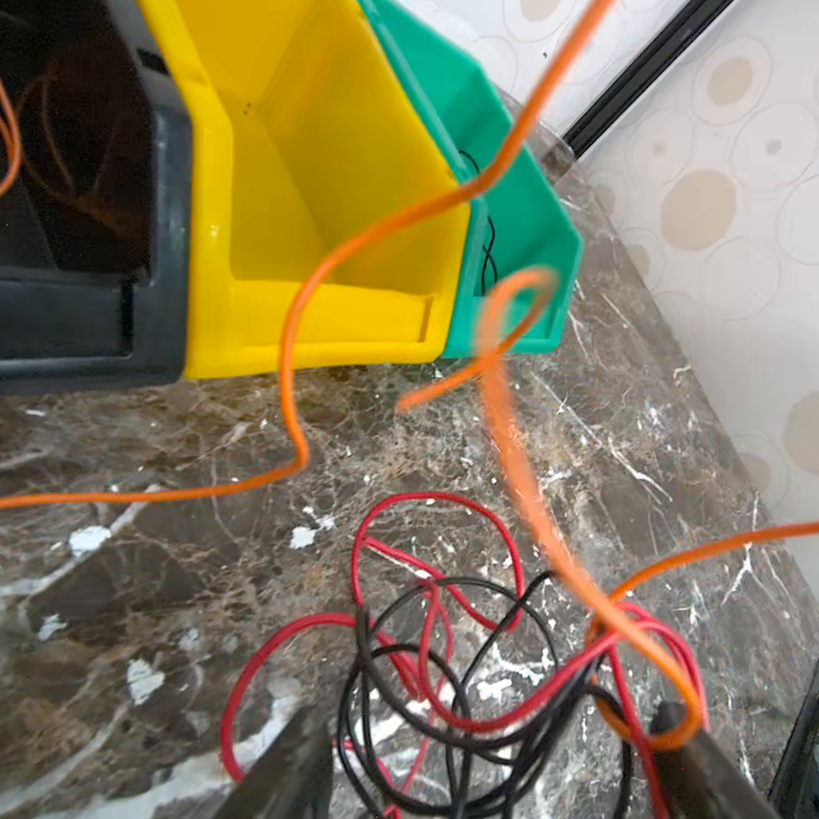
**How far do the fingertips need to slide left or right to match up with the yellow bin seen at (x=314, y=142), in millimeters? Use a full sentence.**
Seen from the wrist camera, the yellow bin seen at (x=314, y=142) is offset from the fingertips by 85 mm to the left.

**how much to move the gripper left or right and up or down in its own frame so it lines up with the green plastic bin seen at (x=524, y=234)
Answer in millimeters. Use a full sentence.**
The in-plane displacement from the gripper axis to the green plastic bin seen at (x=524, y=234) amounts to 27 mm to the right and 41 mm up.

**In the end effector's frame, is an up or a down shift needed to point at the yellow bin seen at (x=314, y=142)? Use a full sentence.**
In the gripper frame, pointing straight at the yellow bin seen at (x=314, y=142) requires the gripper to move up.

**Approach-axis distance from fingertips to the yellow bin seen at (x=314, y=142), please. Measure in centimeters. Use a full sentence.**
The axial distance from the jaws to the yellow bin seen at (x=314, y=142) is 24.2 cm.

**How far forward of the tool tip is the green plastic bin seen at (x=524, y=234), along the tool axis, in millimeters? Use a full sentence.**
The gripper's remaining advance to be level with the green plastic bin seen at (x=524, y=234) is 303 mm.

